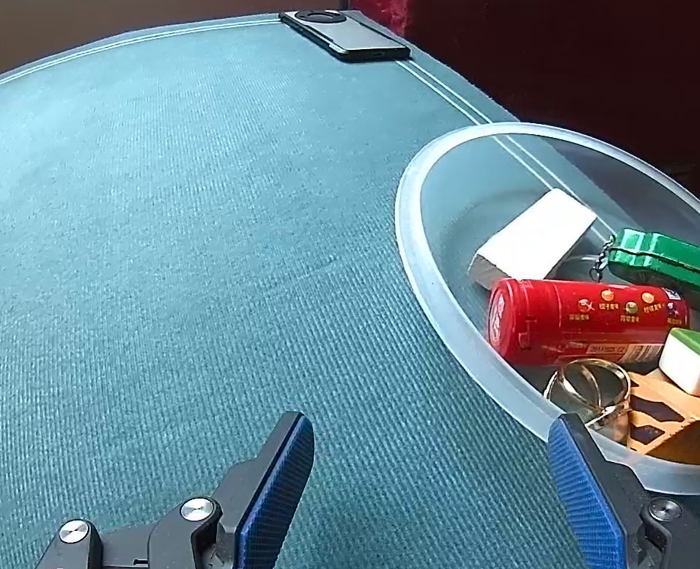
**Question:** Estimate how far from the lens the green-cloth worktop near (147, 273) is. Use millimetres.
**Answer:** 187 millimetres

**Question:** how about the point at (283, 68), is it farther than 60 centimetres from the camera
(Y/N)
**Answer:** N

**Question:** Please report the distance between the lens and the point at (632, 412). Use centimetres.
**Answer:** 13.8 centimetres

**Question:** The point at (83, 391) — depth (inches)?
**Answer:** 5.8 inches

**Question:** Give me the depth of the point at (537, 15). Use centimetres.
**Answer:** 47.3 centimetres

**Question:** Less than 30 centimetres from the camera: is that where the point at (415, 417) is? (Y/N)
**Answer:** Y

